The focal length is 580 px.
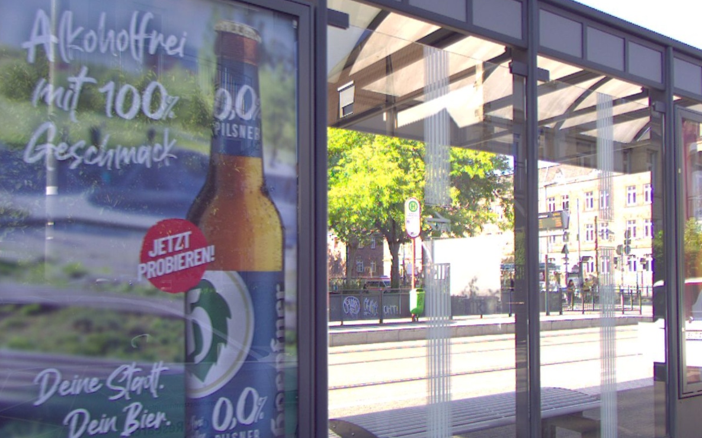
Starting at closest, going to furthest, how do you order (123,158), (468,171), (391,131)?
(123,158) → (391,131) → (468,171)

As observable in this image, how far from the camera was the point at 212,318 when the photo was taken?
2154 millimetres

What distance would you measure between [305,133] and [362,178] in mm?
27422

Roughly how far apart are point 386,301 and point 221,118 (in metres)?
15.6

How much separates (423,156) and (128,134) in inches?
56.1

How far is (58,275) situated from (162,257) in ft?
1.21

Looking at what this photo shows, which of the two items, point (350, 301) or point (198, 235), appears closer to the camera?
point (198, 235)

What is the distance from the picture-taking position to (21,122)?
72.4 inches

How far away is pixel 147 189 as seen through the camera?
2.09 m

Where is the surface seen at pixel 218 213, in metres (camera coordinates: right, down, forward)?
(-0.52, -0.02, 2.25)

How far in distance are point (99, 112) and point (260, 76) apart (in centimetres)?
67

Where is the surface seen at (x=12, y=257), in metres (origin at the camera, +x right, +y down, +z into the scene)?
(-1.11, 0.12, 1.79)

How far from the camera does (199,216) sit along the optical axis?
2184mm

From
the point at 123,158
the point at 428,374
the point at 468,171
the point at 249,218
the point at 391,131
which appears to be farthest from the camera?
the point at 468,171

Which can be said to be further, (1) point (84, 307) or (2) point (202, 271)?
(2) point (202, 271)

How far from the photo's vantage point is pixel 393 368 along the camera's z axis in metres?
9.47

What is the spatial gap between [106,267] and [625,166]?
6.63m

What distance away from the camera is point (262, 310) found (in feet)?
7.51

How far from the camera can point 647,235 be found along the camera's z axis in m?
4.12

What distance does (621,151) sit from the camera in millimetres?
7265

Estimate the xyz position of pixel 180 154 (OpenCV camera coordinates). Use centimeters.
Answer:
(-64, -23, 216)

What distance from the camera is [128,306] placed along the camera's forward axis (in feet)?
6.53

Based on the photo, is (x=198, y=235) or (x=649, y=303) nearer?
(x=198, y=235)
